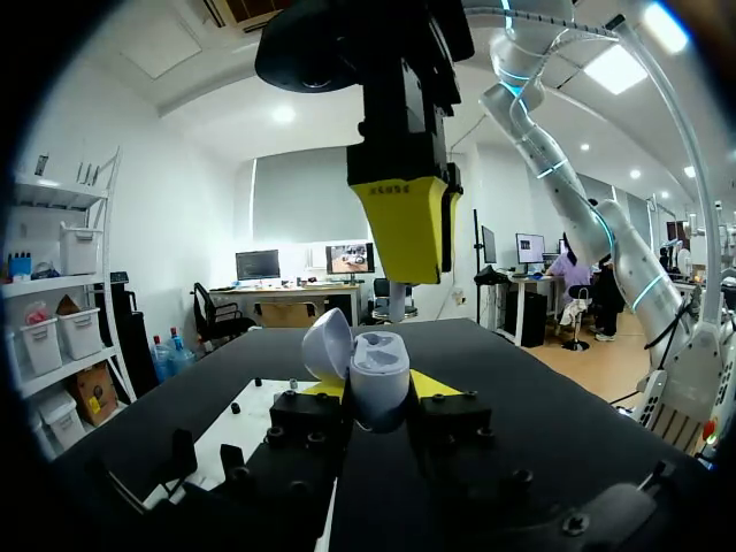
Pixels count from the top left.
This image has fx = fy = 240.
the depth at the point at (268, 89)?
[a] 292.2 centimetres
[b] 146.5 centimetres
b
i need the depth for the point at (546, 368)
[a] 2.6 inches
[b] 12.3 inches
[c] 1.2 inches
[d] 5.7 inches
b
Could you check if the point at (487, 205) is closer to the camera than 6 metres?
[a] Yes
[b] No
a
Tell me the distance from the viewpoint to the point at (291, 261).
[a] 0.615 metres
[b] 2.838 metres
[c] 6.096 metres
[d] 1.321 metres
b
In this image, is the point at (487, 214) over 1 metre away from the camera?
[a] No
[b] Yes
b
